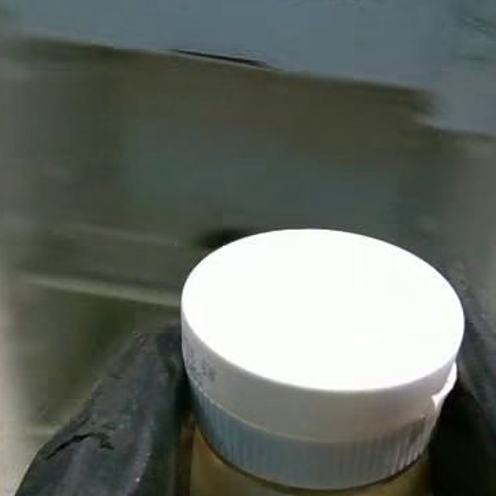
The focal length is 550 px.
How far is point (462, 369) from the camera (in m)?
0.071
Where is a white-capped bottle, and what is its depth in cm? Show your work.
Position in the image: (323, 335)
Edges: (197, 437), (431, 433)
Size in the image = √((431 - 197)² + (437 - 433)²) = 234 px
Real size ≈ 3.1 cm
Distance from the camera = focal length × real size / size in the image = 550 × 3.1 / 234 = 7.3 cm
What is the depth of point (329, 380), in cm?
6.1
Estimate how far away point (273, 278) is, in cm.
7.8
